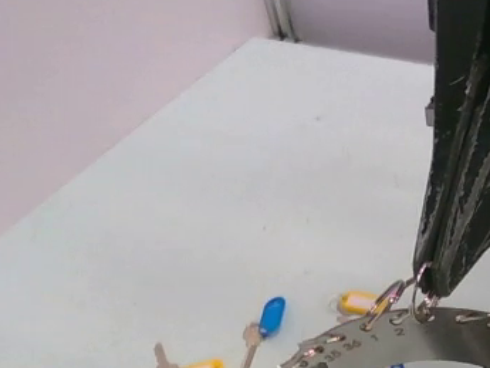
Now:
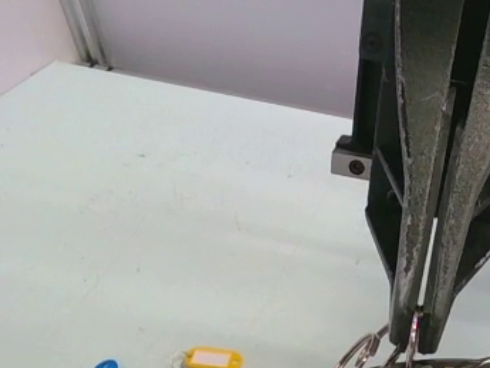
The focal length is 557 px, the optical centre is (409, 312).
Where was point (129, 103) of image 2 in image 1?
[310, 71]
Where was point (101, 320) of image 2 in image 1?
[275, 263]
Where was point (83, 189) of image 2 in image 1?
[267, 149]
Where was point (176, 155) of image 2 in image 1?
[347, 118]
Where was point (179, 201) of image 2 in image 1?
[346, 160]
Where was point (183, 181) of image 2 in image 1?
[351, 141]
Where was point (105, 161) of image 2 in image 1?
[287, 124]
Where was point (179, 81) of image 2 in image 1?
[355, 50]
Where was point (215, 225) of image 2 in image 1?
[376, 182]
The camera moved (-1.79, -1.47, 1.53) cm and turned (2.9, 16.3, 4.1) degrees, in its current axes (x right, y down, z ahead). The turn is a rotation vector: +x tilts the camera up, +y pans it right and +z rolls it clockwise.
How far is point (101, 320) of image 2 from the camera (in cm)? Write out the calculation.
In image 1: (275, 263)
Lens distortion: small
Without the rotation = (275, 263) rotated by (-2.9, -16.3, -4.1) degrees = (88, 304)
Parallax in y = 304 − 320 = -16 px
Pixels from centre = 304 − 312 = -8 px
Depth = (focal length × move down − pixels from centre × move ahead) ÷ parallax = (557 × (-1.47) − (-8) × 1.53) ÷ (-16) = (-818.79 − (-12.24)) ÷ (-16) = -806.55 ÷ (-16) = 50.4 cm
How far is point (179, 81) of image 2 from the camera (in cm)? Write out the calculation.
In image 1: (355, 50)
Lens distortion: small
Without the rotation = (355, 50) rotated by (-2.9, -16.3, -4.1) degrees = (170, 76)
Parallax in x = 170 − 179 = -9 px, too small to triangulate
Estimated depth ≈ 86.5 cm
